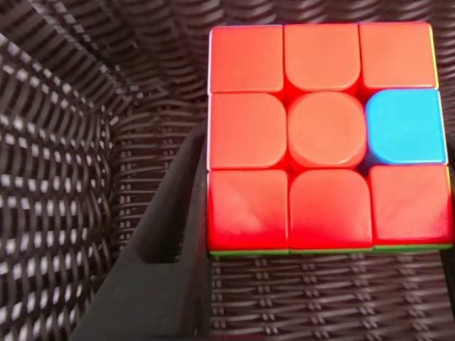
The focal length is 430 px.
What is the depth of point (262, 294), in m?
0.19
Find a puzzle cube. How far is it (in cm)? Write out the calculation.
Position in the image: (327, 136)
Edge pixels: (287, 130), (366, 130)
Size in the image = 366 − 287 = 79 px
Physical size ≈ 2.0 cm
Depth = focal length × physical size / size in the image = 430 × 2.0 / 79 = 10.9 cm
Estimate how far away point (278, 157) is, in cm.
10.6
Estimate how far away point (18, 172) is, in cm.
15.5
